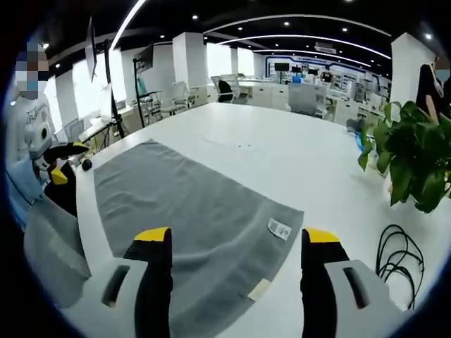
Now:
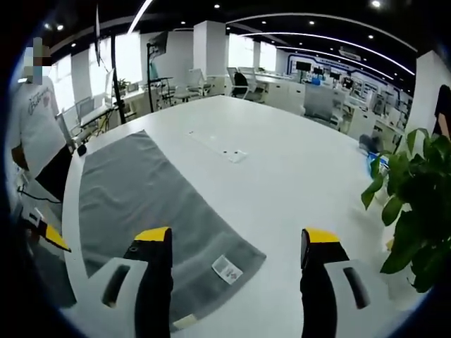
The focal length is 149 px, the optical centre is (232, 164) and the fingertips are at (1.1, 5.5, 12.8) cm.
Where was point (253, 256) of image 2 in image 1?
[294, 214]
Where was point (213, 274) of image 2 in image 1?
[270, 234]
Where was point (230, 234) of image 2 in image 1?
[270, 203]
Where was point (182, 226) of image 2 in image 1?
[228, 205]
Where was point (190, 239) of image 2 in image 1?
[237, 215]
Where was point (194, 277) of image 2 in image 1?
[254, 242]
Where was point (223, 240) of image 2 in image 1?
[267, 208]
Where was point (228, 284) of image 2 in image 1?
[284, 240]
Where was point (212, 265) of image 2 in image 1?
[268, 226]
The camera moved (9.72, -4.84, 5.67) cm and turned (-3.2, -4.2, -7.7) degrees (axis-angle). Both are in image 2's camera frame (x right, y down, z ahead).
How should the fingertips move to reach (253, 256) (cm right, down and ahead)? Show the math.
Match in image 1: (294, 214)
Lens distortion: too large to triangulate
Estimated depth ≈ 21.2 cm
Right of the camera ≈ 3.5 cm
Down from the camera ≈ 15.4 cm
Offset = (right, down, depth) - fingertips = (3.5, 15.4, 21.2) - (1.1, 5.5, 12.8) = (2.4, 9.9, 8.4) cm
Would closing now pinch that exact spot? no
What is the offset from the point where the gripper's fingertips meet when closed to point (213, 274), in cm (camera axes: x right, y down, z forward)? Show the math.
Match in image 1: (270, 234)
Lens distortion: too large to triangulate
Estimated depth ≈ 18.6 cm
Right of the camera ≈ -2.9 cm
Down from the camera ≈ 17.4 cm
Offset = (right, down, depth) - fingertips = (-2.9, 17.4, 18.6) - (1.1, 5.5, 12.8) = (-4.0, 11.9, 5.8) cm
Would closing now pinch that exact spot? no
